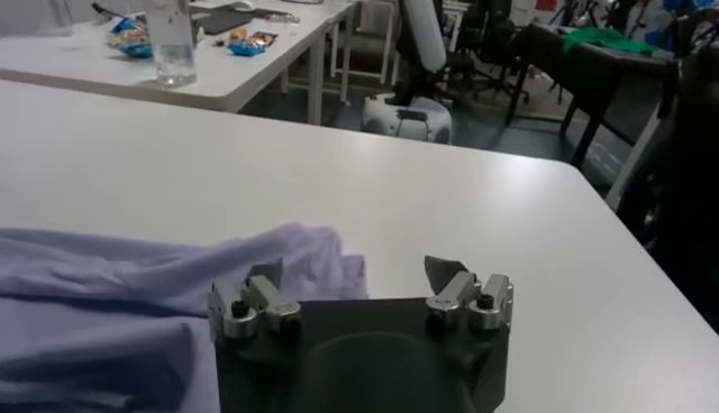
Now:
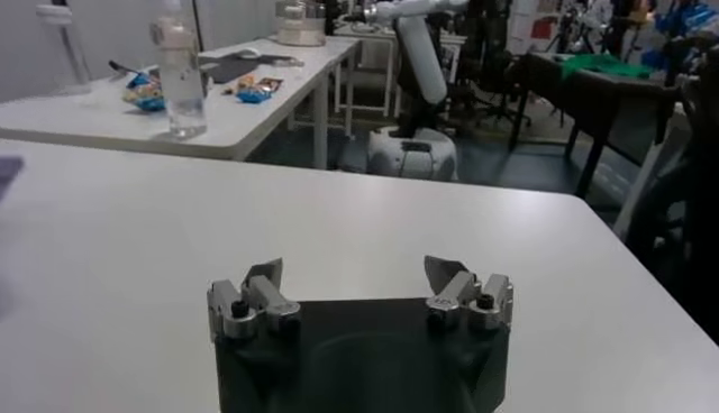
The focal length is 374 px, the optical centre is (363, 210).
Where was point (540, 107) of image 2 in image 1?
[539, 82]
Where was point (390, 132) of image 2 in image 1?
[386, 99]
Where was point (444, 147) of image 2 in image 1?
[440, 117]
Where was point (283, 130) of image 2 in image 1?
[276, 92]
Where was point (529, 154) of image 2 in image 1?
[525, 129]
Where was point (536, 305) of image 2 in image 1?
[523, 264]
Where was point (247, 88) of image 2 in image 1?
[240, 40]
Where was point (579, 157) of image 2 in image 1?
[573, 135]
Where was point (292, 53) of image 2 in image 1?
[288, 8]
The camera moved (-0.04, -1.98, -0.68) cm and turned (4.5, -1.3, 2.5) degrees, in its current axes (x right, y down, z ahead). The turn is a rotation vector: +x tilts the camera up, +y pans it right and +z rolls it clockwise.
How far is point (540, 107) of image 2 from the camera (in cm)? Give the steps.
In image 1: (539, 82)
Lens distortion: small
Without the rotation = (539, 82) rotated by (-4.5, 1.3, -2.5) degrees = (540, 105)
Parallax in y = 105 − 107 = -2 px, too small to triangulate
Depth by eye ≈ 435.4 cm
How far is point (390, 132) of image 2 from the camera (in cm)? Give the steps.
In image 1: (386, 99)
Lens distortion: small
Without the rotation = (386, 99) rotated by (-4.5, 1.3, -2.5) degrees = (390, 129)
Parallax in y = 129 − 132 = -3 px, too small to triangulate
Depth by eye ≈ 247.1 cm
